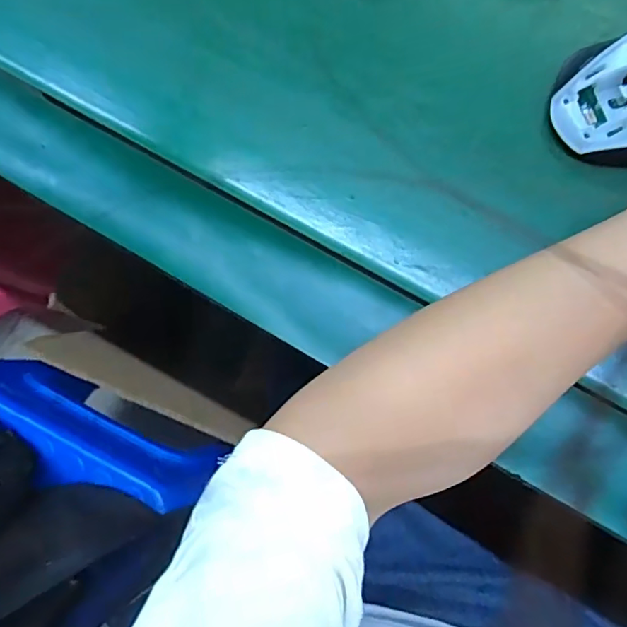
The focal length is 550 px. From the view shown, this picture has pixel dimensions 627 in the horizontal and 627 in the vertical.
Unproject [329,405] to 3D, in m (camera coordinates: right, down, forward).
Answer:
(0.008, 0.040, 0.245)

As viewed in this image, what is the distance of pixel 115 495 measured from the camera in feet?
1.511

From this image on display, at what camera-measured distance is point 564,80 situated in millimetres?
282

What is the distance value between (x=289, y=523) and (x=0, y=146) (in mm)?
254

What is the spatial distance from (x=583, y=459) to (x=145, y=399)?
0.459m

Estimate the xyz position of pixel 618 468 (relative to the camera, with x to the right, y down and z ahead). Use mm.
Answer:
(141, 71, 247)

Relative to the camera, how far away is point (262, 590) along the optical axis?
191 mm

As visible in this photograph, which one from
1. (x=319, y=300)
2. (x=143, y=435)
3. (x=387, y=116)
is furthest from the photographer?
(x=143, y=435)

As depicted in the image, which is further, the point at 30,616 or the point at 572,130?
the point at 30,616

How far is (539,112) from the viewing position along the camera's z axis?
0.291 meters

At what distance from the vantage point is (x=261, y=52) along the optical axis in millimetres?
321

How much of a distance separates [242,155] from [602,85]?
0.198 m

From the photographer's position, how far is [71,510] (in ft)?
1.469

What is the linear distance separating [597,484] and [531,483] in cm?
3.0

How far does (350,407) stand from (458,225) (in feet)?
0.375

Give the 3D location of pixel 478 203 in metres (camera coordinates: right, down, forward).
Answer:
(0.090, -0.060, 0.288)

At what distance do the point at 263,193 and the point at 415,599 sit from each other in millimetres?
325

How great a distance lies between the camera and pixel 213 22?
0.329 meters

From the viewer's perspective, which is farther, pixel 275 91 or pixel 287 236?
pixel 275 91

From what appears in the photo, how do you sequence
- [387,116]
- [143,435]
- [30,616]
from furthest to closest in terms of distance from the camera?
[143,435] → [30,616] → [387,116]

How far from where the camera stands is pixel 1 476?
0.439 meters

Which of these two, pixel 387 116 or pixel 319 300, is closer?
pixel 319 300

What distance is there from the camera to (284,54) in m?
0.320
